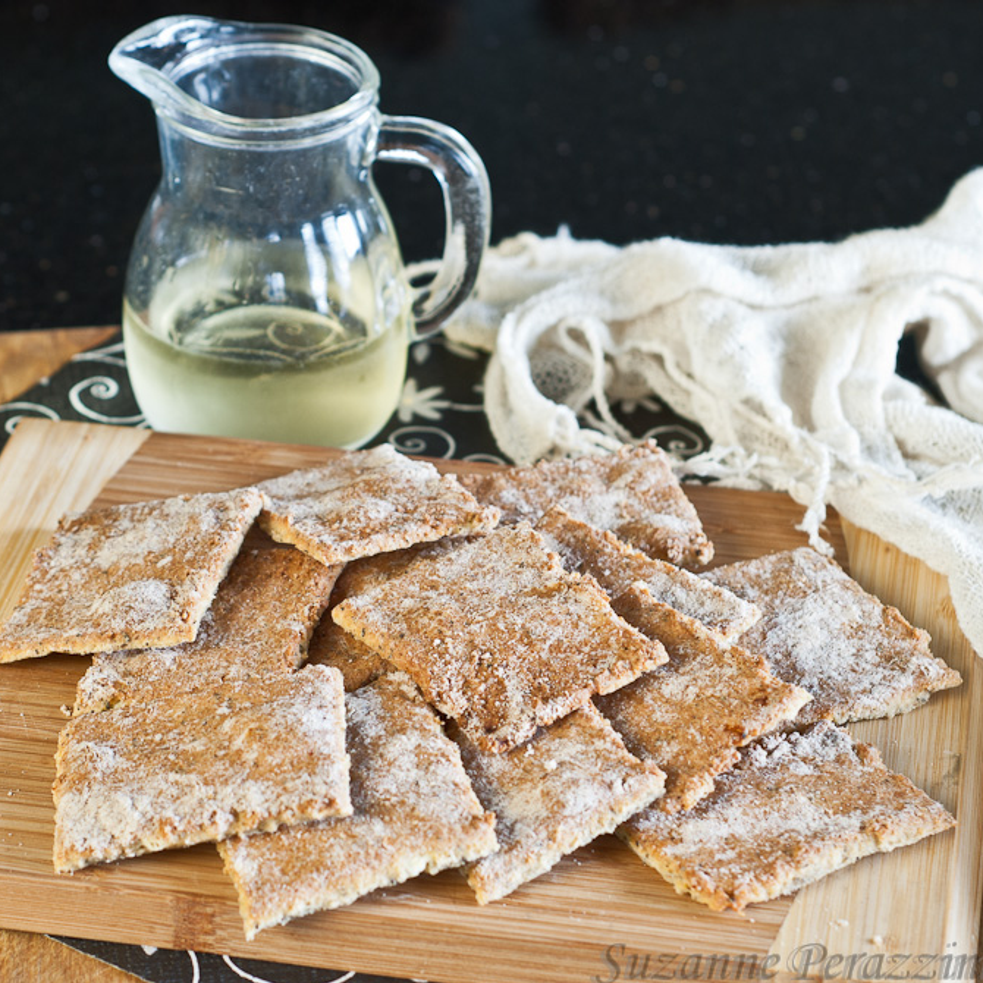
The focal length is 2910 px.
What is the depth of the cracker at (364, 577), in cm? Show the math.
Edge pixels: (424, 543), (346, 691)
True size: about 4.4 cm
Size in the image = sqrt((424 - 346)^2 + (691 - 543)^2) = 167 px
Distance = focal length * true size / size in the image = 2910 * 4.4 / 167 = 76.7 cm
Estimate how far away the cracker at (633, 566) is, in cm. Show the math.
Edge pixels: (535, 527), (745, 631)
True size: about 6.2 cm
Size in the image = sqrt((745 - 535)^2 + (631 - 527)^2) = 234 px
Distance = focal length * true size / size in the image = 2910 * 6.2 / 234 = 77.1 cm
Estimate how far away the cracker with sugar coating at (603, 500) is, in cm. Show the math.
Edge pixels: (462, 480), (712, 543)
True size: about 7.1 cm
Size in the image = sqrt((712 - 462)^2 + (543 - 480)^2) = 258 px
Distance = focal length * true size / size in the image = 2910 * 7.1 / 258 = 80.1 cm
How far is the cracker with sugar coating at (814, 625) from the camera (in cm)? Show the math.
Edge pixels: (701, 574), (959, 683)
True size: about 7.3 cm
Size in the image = sqrt((959 - 701)^2 + (683 - 574)^2) = 280 px
Distance = focal length * true size / size in the image = 2910 * 7.3 / 280 = 75.9 cm
